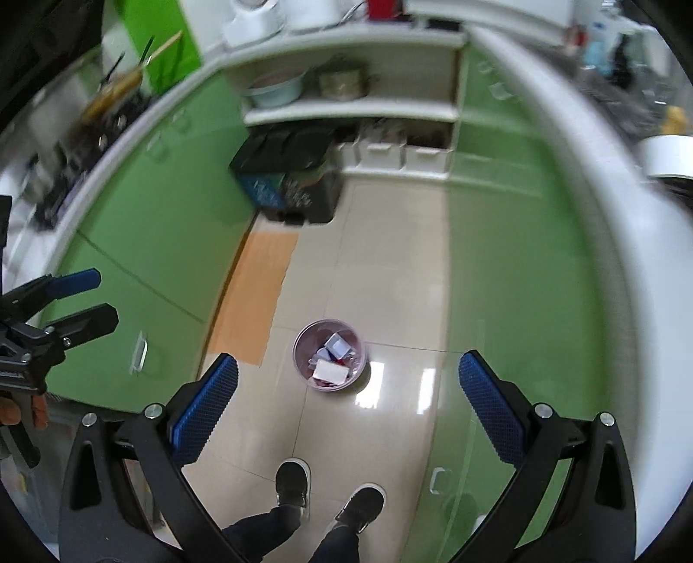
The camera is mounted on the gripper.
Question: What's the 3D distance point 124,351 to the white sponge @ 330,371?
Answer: 68.0 centimeters

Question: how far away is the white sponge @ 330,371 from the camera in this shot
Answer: 86.2 centimeters

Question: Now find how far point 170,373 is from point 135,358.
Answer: 19.8 centimeters

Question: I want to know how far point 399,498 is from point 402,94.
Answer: 158.7 centimeters

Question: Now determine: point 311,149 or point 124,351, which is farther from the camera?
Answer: Point 311,149

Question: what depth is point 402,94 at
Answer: 95.2 centimeters

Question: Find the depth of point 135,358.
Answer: 60.4 centimeters

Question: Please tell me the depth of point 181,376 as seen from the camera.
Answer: 83.4 centimeters

